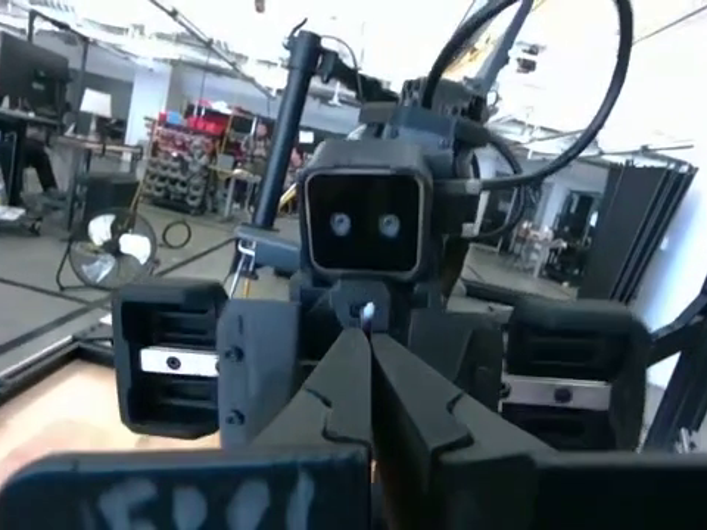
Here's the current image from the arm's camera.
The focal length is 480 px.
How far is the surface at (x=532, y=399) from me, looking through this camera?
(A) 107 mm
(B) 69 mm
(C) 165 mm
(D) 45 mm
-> (C) 165 mm
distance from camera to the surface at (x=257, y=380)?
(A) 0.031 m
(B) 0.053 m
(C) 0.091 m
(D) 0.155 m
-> (D) 0.155 m
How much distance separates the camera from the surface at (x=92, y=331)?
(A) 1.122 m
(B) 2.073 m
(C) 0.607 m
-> (C) 0.607 m
